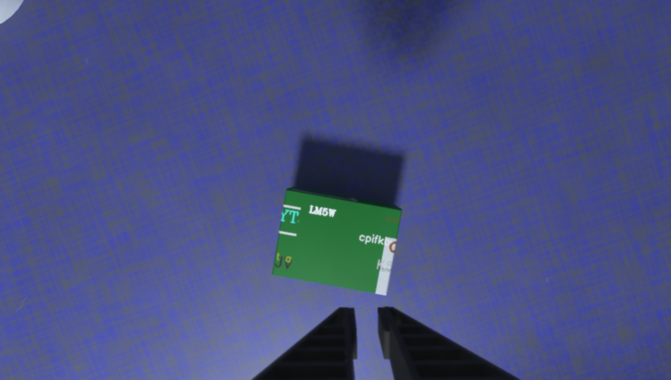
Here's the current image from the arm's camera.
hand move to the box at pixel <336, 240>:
1cm left, 1cm up, 9cm forward.
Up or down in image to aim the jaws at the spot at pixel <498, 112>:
Up.
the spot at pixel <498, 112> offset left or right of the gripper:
11cm right.
